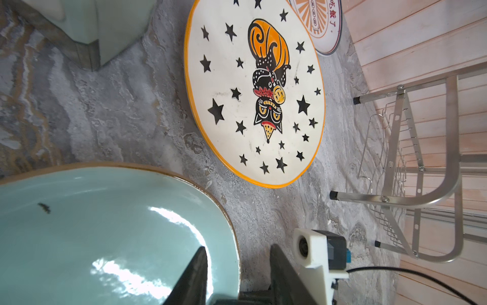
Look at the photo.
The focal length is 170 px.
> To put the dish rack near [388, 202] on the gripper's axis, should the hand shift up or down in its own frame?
down
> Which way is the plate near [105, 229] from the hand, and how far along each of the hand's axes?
left by 83 millimeters; up by 1 millimeter; forward by 17 millimeters
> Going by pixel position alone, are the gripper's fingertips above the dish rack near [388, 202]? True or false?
false
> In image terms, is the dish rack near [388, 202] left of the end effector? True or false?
false
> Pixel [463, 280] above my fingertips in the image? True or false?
false
